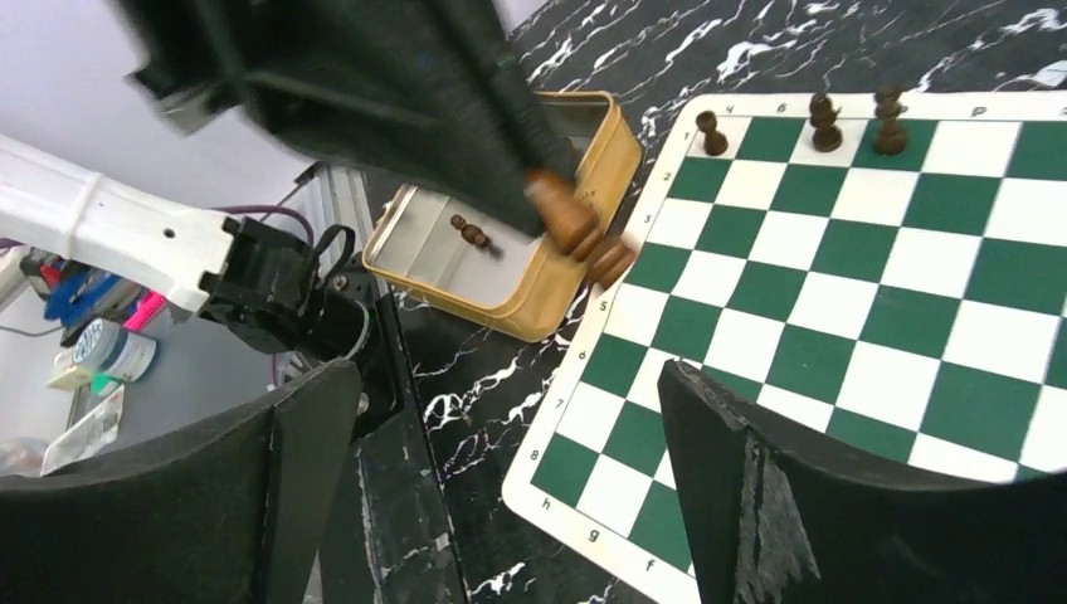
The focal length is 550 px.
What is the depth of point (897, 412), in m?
0.265
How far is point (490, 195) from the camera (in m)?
0.138
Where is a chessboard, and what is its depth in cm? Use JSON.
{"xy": [846, 277], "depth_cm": 30.5}
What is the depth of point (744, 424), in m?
0.095
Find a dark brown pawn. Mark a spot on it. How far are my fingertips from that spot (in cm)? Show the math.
Where the fingertips would meet: pixel (505, 372), depth ≈ 14.9 cm
Dark brown pawn: pixel (716, 144), depth ≈ 38.1 cm
Ahead = object depth - fingertip depth = 38.1 - 14.9 = 23.2 cm
Right of the fingertips ≈ 13.6 cm
Down from the fingertips ≈ -13.2 cm
Distance = √(ahead² + right² + down²) = √(23.2² + 13.6² + (-13.2)²) = 30.0 cm
